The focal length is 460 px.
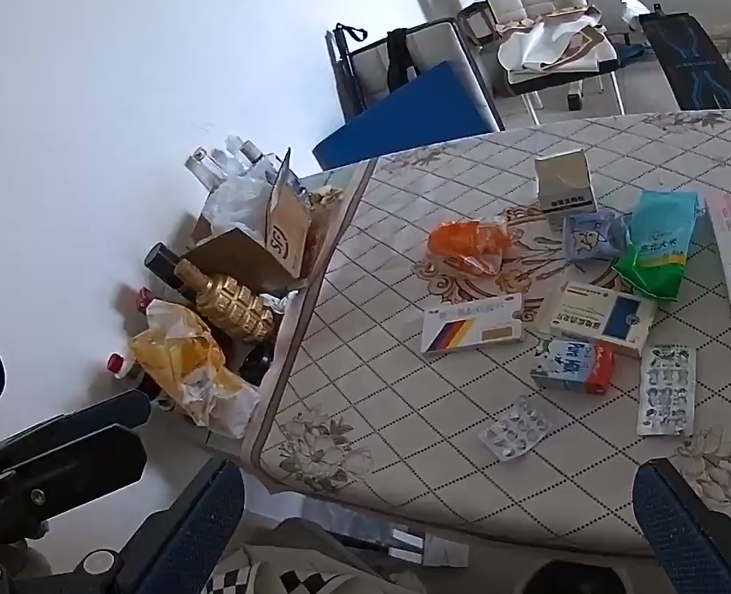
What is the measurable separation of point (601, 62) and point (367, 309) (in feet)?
4.29

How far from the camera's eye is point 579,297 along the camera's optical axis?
1.753ft

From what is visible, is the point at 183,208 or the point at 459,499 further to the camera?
the point at 183,208

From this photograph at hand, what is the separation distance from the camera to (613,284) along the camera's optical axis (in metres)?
0.53

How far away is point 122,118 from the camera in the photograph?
0.83m

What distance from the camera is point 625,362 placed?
46.6cm

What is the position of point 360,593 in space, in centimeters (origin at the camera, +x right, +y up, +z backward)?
(-2.6, -53.0, -71.7)

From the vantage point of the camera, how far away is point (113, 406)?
21.2 centimetres

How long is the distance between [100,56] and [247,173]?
44.5 cm

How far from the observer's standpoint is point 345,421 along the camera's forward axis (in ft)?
2.12

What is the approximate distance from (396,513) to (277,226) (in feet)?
1.71

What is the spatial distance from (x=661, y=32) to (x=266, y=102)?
1.81m

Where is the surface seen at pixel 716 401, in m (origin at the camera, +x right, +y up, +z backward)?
(0.364, -0.106, -0.377)

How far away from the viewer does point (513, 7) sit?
158.5cm

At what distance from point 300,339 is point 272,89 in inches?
29.00

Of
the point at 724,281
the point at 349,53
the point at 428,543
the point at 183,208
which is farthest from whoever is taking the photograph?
the point at 349,53

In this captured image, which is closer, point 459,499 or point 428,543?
point 459,499

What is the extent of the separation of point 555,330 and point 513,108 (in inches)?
63.78

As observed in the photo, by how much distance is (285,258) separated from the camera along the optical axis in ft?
2.70

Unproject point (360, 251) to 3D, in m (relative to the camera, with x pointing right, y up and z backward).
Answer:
(-0.009, 0.083, -0.846)

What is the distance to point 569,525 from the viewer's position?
39.8 cm

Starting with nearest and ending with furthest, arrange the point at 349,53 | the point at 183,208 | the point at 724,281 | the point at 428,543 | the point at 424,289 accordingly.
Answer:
the point at 724,281
the point at 424,289
the point at 183,208
the point at 428,543
the point at 349,53

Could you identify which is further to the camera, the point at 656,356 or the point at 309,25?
the point at 309,25
